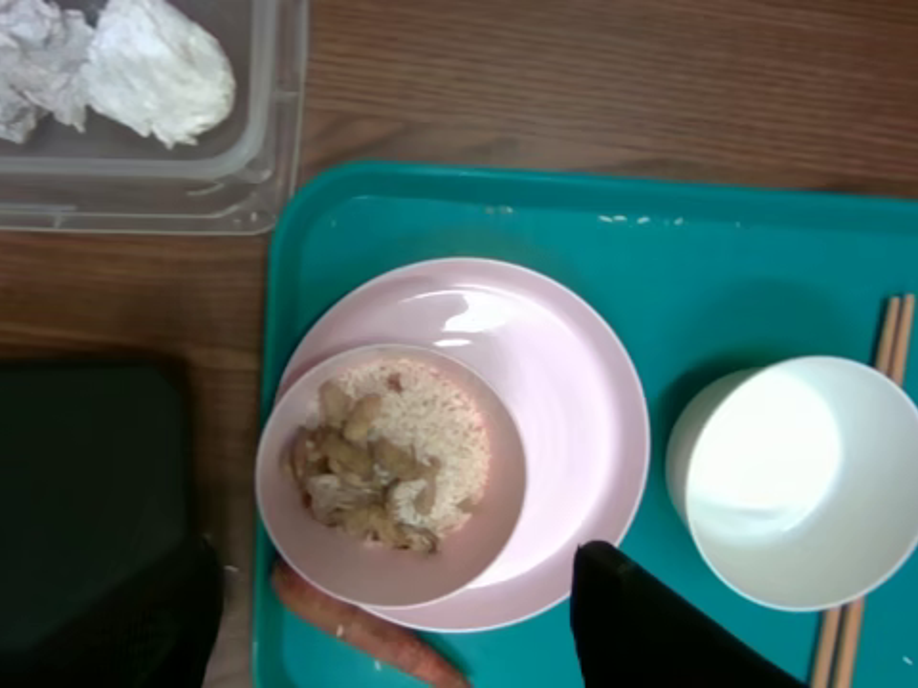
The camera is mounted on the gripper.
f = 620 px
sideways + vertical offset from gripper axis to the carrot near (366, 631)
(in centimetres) left: 1.7 cm, down: 18.8 cm
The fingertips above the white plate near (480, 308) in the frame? no
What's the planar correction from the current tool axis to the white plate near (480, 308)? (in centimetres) right: 4.0 cm, down: 4.8 cm
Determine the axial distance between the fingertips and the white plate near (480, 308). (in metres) 0.217 m
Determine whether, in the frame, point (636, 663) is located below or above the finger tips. below
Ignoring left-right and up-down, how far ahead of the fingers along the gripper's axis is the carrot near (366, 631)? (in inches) 5.5 in
